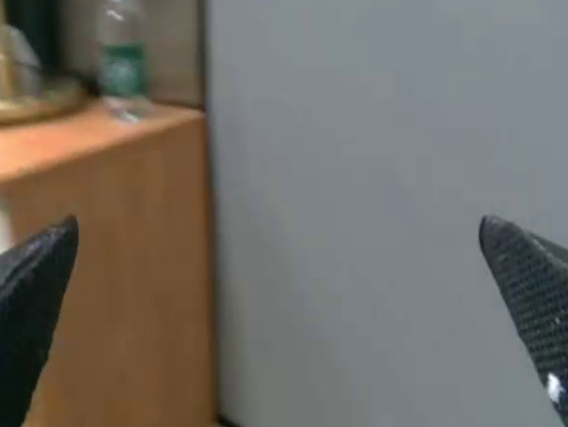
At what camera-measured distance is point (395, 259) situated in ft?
1.814

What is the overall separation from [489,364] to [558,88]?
0.227 m

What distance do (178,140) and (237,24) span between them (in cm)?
13.6

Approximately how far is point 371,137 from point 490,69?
0.130 m

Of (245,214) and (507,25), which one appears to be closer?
(507,25)

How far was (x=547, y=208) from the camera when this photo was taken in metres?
0.459

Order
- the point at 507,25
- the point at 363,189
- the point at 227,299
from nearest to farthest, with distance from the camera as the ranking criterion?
the point at 507,25 → the point at 363,189 → the point at 227,299

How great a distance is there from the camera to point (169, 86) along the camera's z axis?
0.678 m

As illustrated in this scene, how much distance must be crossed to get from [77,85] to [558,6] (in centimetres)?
60.4

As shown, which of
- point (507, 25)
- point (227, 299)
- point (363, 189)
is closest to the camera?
point (507, 25)

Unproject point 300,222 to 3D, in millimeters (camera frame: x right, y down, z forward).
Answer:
(20, 9, 607)

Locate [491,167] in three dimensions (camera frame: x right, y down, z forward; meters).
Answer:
(0.205, -0.034, 0.479)

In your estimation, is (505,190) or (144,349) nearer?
(505,190)

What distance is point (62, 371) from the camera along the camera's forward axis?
0.485m

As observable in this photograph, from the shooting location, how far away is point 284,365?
680mm

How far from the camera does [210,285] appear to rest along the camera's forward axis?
70.9 centimetres

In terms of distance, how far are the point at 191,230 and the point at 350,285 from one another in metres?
0.227

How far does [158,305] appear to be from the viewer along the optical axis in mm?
601

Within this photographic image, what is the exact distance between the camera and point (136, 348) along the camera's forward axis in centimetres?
57.9

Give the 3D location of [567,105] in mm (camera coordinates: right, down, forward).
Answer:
(254, -72, 439)

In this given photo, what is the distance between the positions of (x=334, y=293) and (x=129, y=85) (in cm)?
34.0

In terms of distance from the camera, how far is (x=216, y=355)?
751 millimetres

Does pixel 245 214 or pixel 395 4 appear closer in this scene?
pixel 395 4
